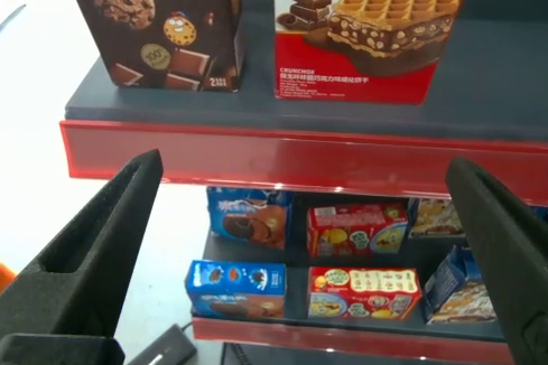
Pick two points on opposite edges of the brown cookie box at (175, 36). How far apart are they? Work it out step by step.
True size ~ 9.4 cm
Endpoints: (93, 36), (240, 36)
Apparent size = 240 - 93 = 147 px
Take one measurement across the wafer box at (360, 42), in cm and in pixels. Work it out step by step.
True size ~ 9.7 cm
Endpoints: (276, 42), (445, 42)
Apparent size = 445 - 276 = 169 px
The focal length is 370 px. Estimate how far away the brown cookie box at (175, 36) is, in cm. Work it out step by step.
Depth = focal length * true size / apparent size = 370 * 9.4 / 147 = 23.7 cm
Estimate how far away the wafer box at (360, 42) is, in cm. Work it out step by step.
Depth = focal length * true size / apparent size = 370 * 9.7 / 169 = 21.2 cm
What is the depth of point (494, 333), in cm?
54.5
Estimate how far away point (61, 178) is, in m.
1.48
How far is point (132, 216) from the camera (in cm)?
10.3
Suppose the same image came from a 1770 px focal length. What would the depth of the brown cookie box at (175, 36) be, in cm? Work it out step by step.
Depth = focal length * true size / apparent size = 1770 * 9.4 / 147 = 113.2 cm
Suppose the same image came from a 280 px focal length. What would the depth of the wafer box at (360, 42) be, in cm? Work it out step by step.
Depth = focal length * true size / apparent size = 280 * 9.7 / 169 = 16.1 cm
